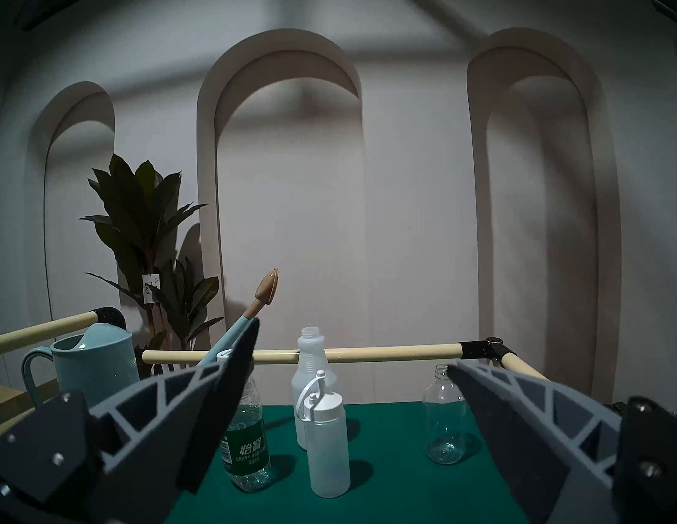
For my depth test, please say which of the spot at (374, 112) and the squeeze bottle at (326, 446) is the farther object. spot at (374, 112)
